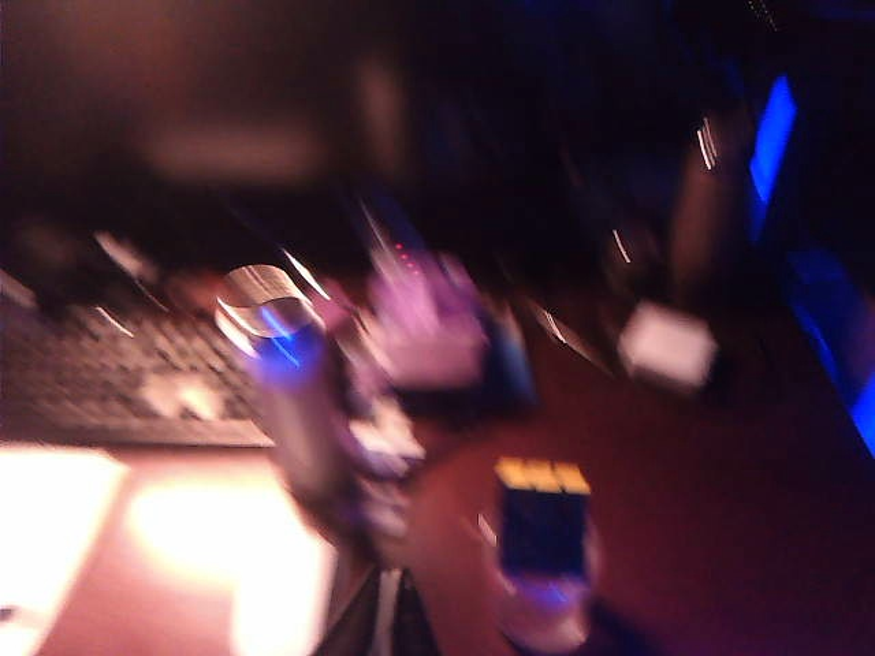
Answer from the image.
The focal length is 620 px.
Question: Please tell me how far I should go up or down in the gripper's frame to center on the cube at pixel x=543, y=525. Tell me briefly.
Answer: It's 22.5 cm down.

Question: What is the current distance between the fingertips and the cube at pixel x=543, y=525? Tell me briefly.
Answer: I'd put it at 32.5 cm.

